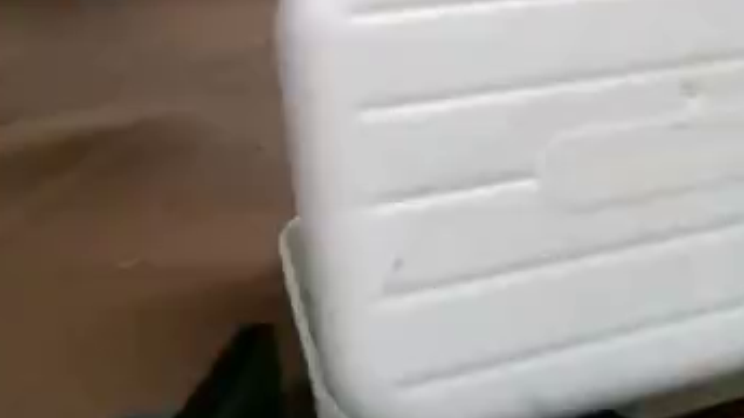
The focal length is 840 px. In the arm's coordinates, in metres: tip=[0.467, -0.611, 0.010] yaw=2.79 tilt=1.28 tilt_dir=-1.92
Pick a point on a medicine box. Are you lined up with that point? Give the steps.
Medicine box: at (624, 166)
Spot straight below the gripper: (433, 404)
Error right in the picture: about 0.030 m
Error up in the picture: about -0.025 m, after correcting for the viewing angle (in raw pixels, the point is above the landing spot)
Picture right, in the arm's axes = (cos(yaw), sin(yaw)) = (cos(2.79), sin(2.79)) = (-0.939, 0.344)
Picture up, in the arm's axes = (-sin(yaw), cos(yaw)) = (-0.344, -0.939)
Move = error right * picture right + error up * picture up = 0.030 * (-0.939, 0.344) + (-0.025) * (-0.344, -0.939) = (-0.020, 0.034) m
New position = tip + move = (0.467, -0.611) + (-0.020, 0.034) = (0.447, -0.577) m
Distance to move = sqrt((-0.020)^2 + 0.034^2) = 0.039 m
Lined up (within 0.02 m)? 0.039 >= 0.02, so no
